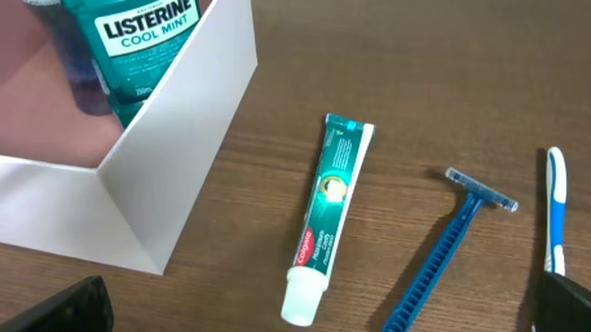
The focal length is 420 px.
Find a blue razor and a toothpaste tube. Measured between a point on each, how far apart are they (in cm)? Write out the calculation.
Blue razor: pixel (484, 194), depth ≈ 25.3 cm
Toothpaste tube: pixel (348, 134), depth ≈ 28.3 cm
Difference in the image plane ≈ 8.7 cm
Depth difference = 28.3 − 25.3 = 3.0 cm
Distance = √(difference in the image plane² + depth difference²) = √(8.7² + 3.0²) = 9.2 cm
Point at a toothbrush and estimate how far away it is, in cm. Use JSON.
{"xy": [555, 168], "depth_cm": 26.5}
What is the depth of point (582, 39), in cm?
38.2
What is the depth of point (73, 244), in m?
0.217
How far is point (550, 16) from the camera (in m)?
0.409
